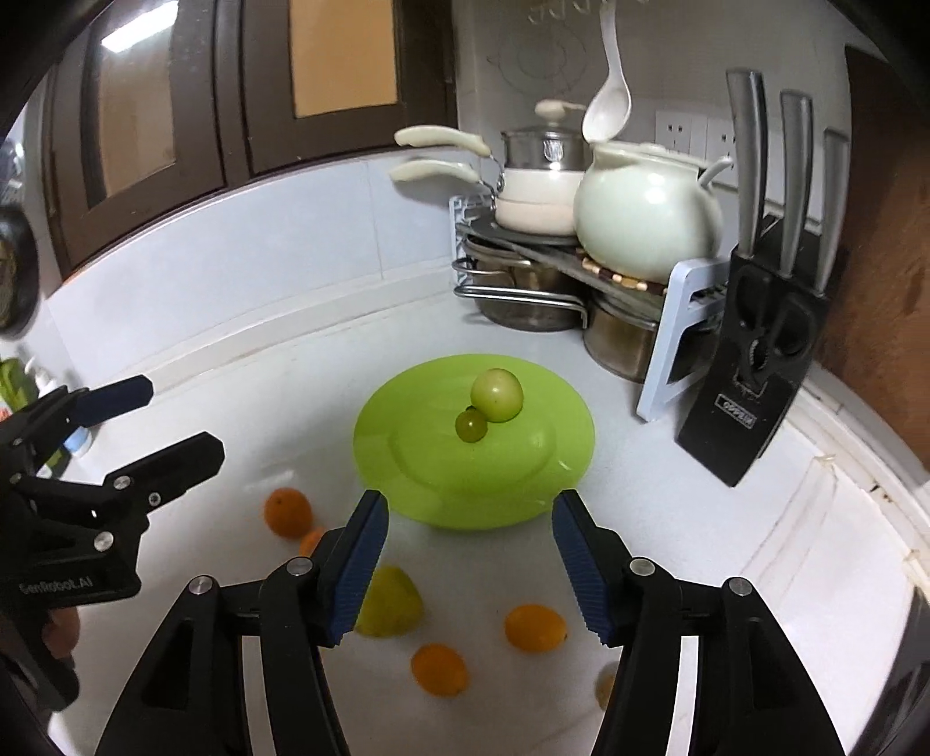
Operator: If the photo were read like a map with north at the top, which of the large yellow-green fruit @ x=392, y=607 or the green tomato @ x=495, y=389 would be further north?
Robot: the green tomato
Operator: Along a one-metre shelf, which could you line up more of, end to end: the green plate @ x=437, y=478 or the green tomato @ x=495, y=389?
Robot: the green tomato
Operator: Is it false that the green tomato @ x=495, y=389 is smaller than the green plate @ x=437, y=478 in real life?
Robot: no
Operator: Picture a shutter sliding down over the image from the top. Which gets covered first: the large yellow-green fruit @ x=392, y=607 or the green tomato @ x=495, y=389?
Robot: the green tomato
